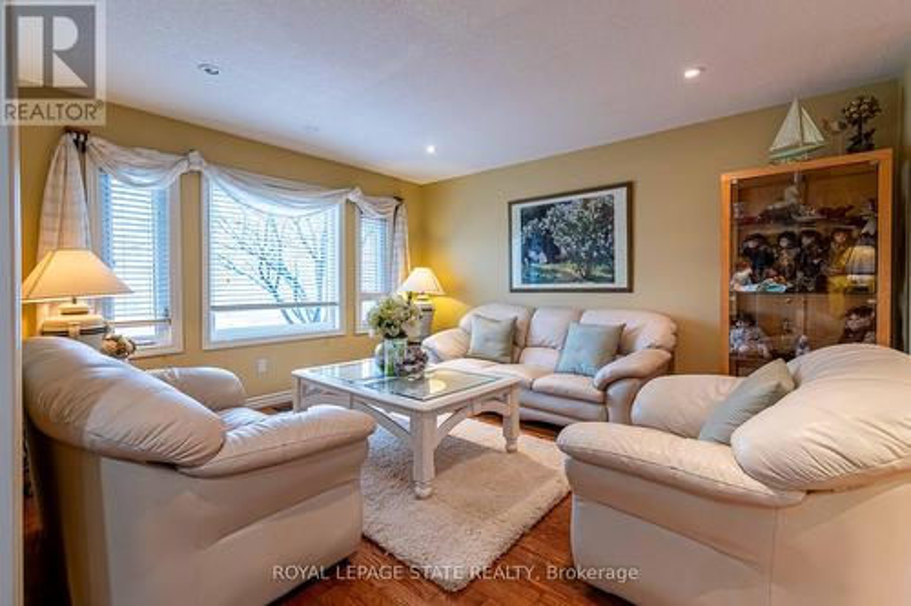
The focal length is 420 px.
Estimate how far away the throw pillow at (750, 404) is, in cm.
146.6
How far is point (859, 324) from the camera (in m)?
2.54
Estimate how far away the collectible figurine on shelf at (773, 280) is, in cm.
285.9
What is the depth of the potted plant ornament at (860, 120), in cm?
253.7
